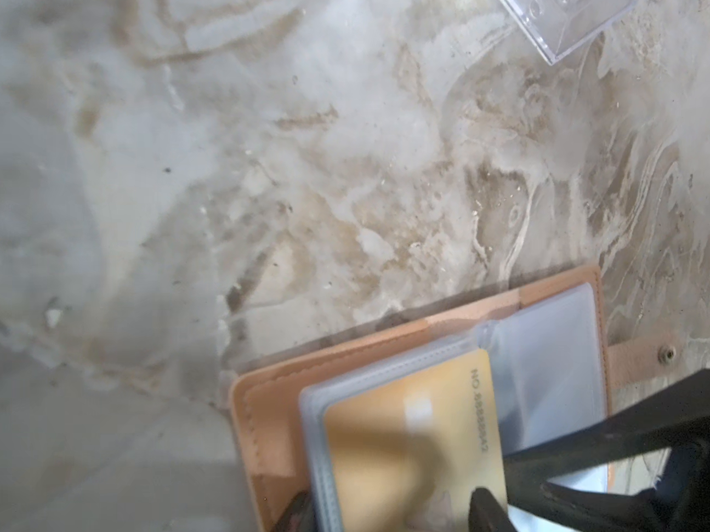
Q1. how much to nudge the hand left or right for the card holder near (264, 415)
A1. With respect to the gripper tips, the lateral displacement of the card holder near (264, 415) is 3.0 centimeters to the left.

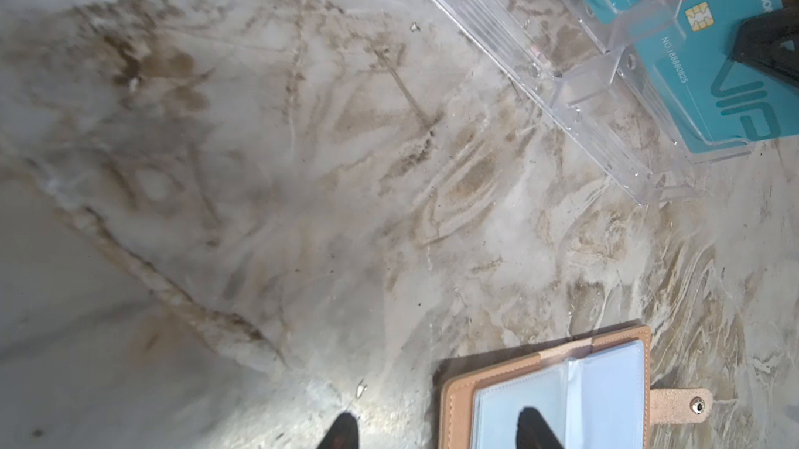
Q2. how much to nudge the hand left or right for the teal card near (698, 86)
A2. With respect to the gripper tips, the lateral displacement of the teal card near (698, 86) is 13.1 centimeters to the right.

